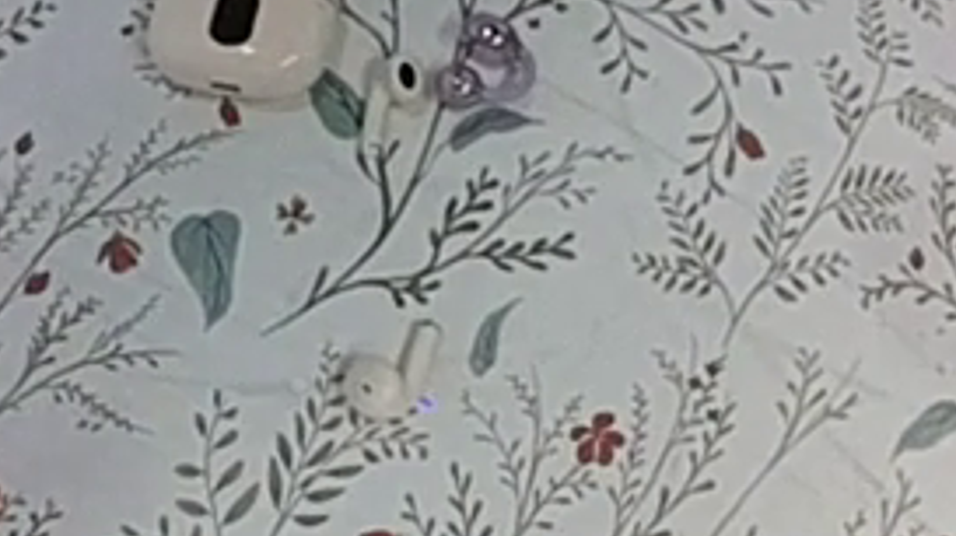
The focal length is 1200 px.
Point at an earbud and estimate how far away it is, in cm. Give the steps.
Location: (383, 387)
Edges: (351, 402), (437, 355)
Size in the image = √((437 - 351)² + (402 - 355)²) = 98 px
Physical size ≈ 2.6 cm
Distance from the camera = focal length × physical size / size in the image = 1200 × 2.6 / 98 = 31.8 cm
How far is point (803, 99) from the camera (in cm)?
35.7
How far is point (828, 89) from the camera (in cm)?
36.0
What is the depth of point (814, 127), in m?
0.35
